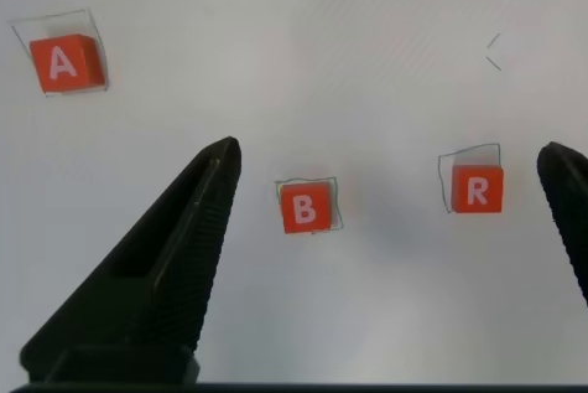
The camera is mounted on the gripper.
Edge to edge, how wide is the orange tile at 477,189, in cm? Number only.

3.3

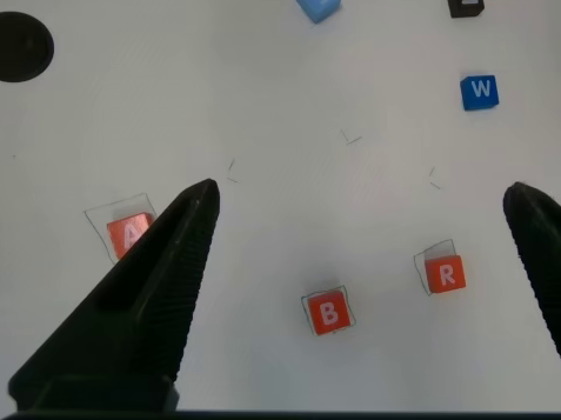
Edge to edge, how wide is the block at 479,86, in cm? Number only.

3.3

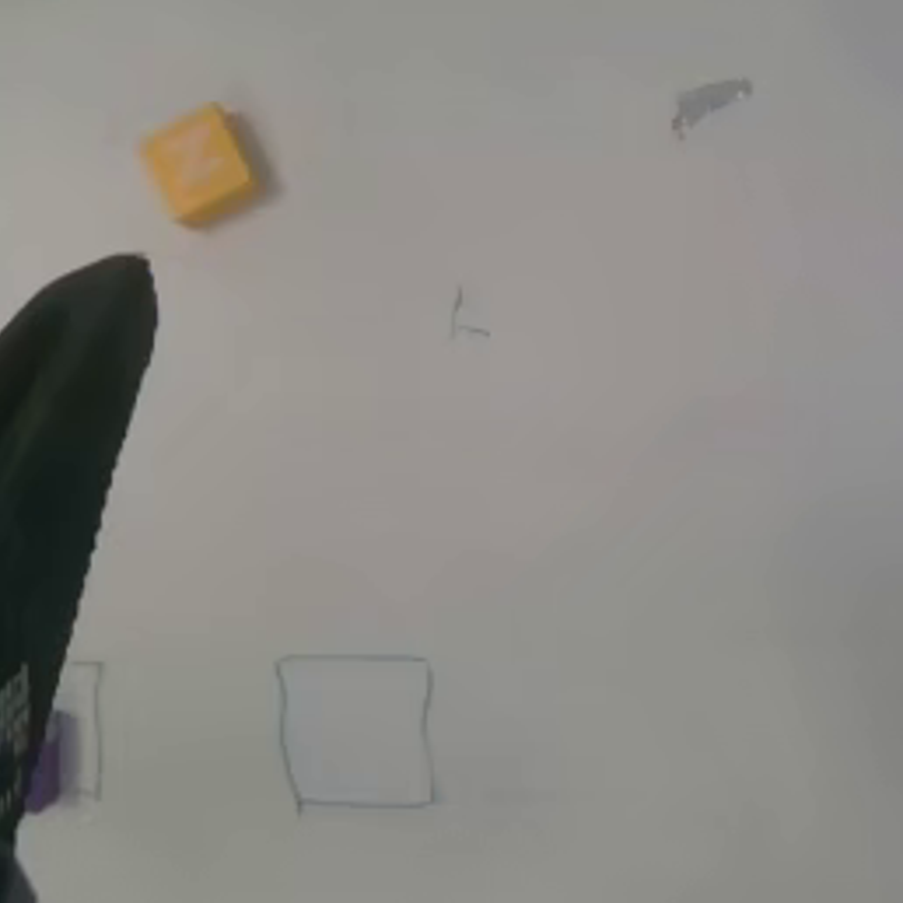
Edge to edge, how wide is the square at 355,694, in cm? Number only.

4.7

